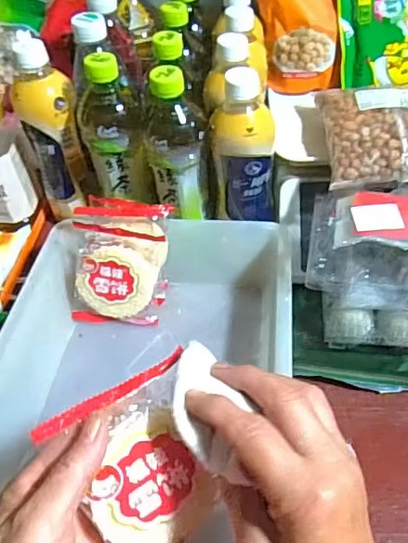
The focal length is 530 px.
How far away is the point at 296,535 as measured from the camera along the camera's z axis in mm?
220

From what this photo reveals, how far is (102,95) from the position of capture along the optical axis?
0.529m

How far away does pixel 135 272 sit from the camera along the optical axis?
0.521 meters

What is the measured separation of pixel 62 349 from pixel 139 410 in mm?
267

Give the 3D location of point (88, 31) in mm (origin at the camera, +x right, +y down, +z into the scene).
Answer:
(-118, -248, 551)

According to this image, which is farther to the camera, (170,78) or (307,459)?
(170,78)

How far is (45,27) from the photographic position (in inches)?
27.64

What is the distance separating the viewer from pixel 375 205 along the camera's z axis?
1.485 ft

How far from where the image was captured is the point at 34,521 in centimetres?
24.7

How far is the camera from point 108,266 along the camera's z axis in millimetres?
522

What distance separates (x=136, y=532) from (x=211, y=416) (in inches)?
3.41

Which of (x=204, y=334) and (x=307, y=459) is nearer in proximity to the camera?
(x=307, y=459)

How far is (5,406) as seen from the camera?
451 mm

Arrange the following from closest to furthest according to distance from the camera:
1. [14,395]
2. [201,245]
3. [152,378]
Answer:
[152,378]
[14,395]
[201,245]

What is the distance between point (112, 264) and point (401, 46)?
417mm

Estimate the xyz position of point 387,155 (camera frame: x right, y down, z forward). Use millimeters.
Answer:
(178, -113, 496)

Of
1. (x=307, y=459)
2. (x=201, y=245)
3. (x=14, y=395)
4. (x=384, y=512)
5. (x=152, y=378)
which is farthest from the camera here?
(x=201, y=245)

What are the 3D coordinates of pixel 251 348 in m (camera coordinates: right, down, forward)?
(0.047, 0.076, 0.517)

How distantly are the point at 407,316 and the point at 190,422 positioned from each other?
0.945 feet

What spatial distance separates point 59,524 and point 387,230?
327 millimetres

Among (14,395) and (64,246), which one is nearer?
(14,395)

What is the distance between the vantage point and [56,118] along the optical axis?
1.837 ft

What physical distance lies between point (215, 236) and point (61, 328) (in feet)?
0.605
